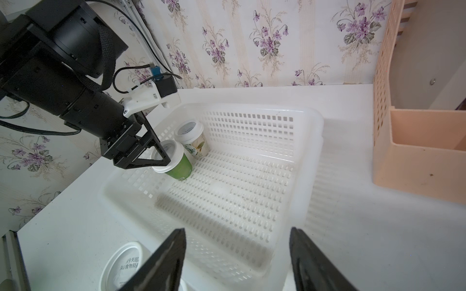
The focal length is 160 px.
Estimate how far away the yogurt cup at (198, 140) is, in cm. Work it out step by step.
True span: about 9.5 cm
Opposite edges: (180, 124), (209, 150)
Span in pixels = sqrt((209 - 180)^2 + (150 - 124)^2) = 39 px
Distance = focal length * true span / span in pixels = 160 * 9.5 / 39 = 39.0 cm
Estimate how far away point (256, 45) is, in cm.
54.0
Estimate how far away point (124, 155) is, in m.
0.259
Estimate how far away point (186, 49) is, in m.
0.688
